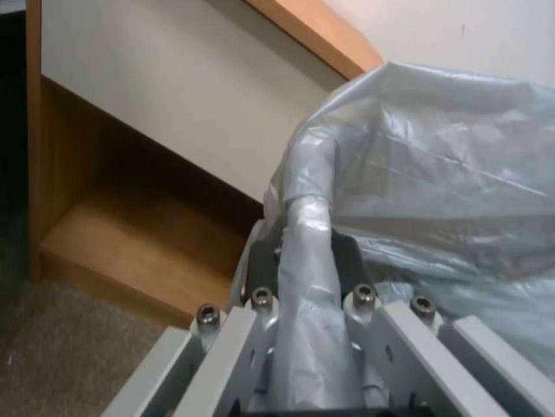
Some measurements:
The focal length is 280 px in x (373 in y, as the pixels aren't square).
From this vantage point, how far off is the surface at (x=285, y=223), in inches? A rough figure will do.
5 inches
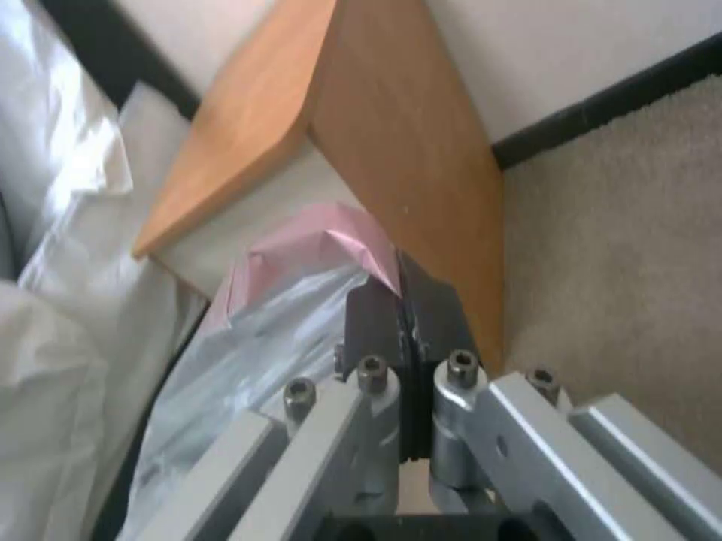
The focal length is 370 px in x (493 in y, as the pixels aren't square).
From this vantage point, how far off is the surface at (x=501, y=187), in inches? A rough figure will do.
28 inches
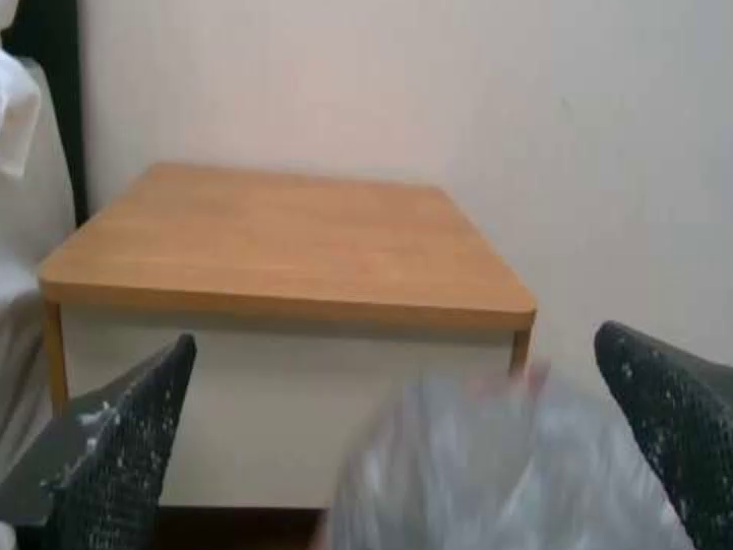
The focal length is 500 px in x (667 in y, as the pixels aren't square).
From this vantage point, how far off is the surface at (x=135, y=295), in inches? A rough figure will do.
14 inches
